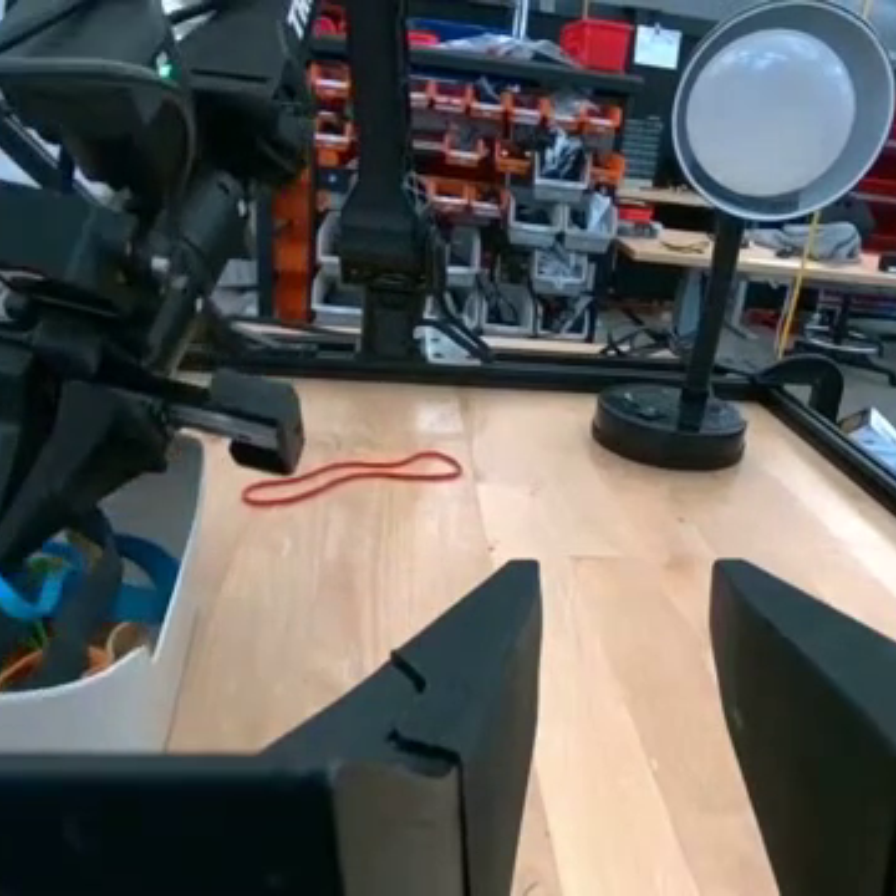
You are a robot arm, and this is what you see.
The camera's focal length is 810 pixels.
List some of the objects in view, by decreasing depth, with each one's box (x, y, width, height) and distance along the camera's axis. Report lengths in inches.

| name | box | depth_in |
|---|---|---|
| white plastic bin | [530, 251, 60, 45] | 91.3 |
| white plastic bin | [562, 204, 55, 50] | 88.4 |
| white plastic bin | [508, 199, 59, 50] | 88.0 |
| orange storage bin | [592, 154, 35, 33] | 86.3 |
| orange storage bin | [495, 139, 38, 38] | 86.1 |
| red storage bin | [560, 17, 72, 55] | 80.8 |
| black desk lamp | [592, 0, 304, 470] | 18.1 |

